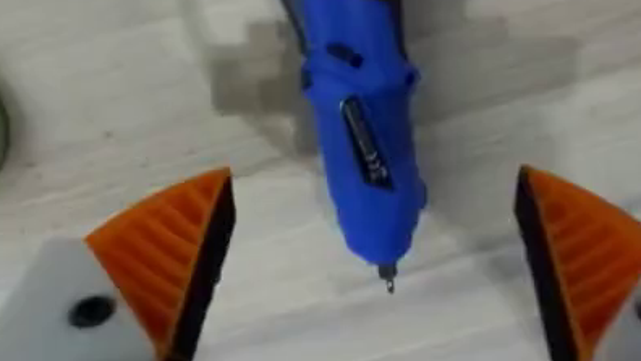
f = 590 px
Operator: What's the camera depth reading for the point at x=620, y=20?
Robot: Approximately 29.5cm.
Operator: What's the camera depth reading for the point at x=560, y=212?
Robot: Approximately 17.7cm.
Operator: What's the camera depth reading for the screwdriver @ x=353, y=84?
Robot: Approximately 26.6cm.
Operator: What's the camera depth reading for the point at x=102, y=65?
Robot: Approximately 30.2cm.
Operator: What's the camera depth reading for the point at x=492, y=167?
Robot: Approximately 32.9cm.
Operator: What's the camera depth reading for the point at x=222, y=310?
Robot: Approximately 36.6cm.
